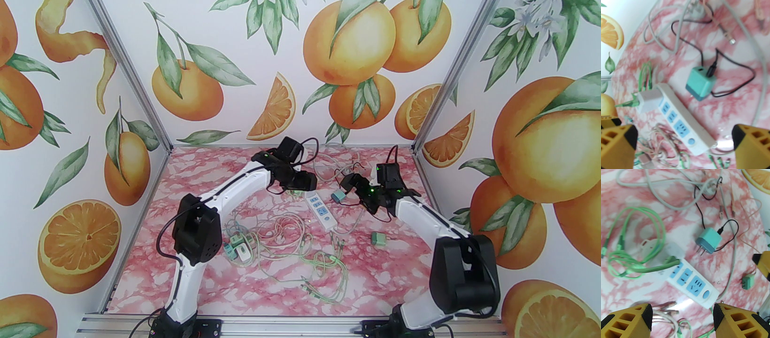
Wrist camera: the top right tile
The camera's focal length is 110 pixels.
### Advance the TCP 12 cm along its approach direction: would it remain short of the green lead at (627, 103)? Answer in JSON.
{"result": false}

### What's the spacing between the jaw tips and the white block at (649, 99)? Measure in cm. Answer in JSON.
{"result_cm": 14.1}

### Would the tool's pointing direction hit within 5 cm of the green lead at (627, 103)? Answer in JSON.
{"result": false}

